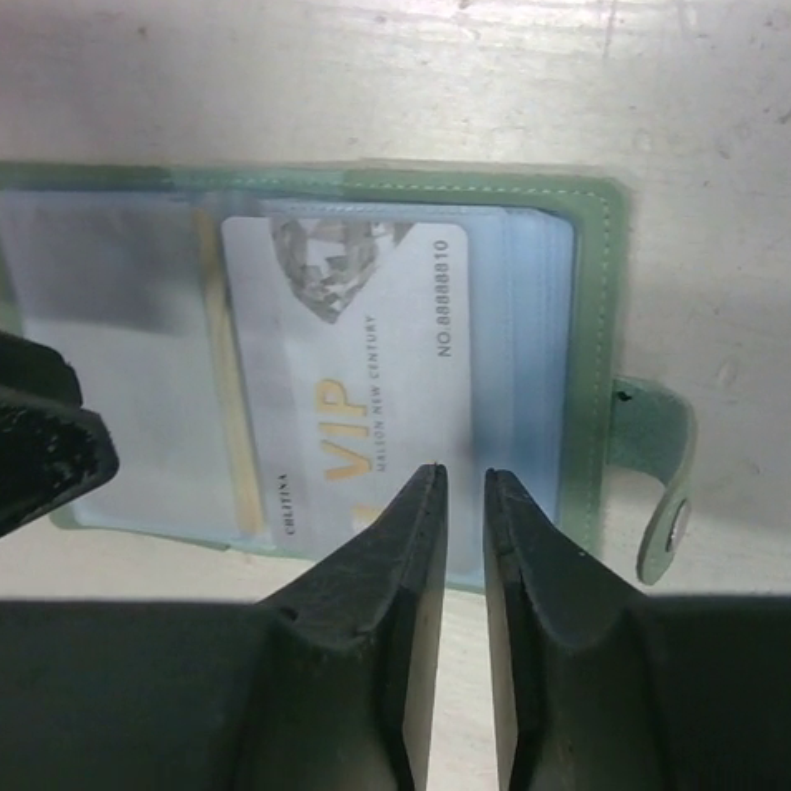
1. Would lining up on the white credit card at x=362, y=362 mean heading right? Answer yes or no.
No.
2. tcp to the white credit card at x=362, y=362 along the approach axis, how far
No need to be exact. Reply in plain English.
Projected onto the approach axis, the distance from the fingertips to the white credit card at x=362, y=362 comes to 3 cm.
